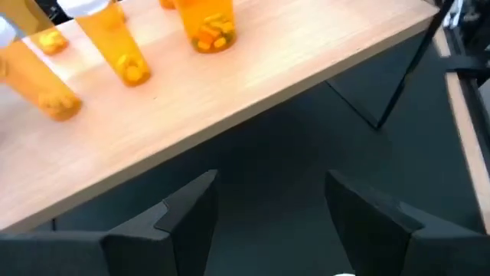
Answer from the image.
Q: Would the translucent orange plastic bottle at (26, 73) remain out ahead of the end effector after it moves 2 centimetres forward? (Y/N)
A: Y
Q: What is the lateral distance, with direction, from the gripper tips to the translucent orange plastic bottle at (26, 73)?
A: Left: 139 millimetres
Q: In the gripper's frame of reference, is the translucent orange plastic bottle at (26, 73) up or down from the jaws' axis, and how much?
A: Up: 43 millimetres
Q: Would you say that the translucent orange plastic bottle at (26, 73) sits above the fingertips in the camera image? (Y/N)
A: Y
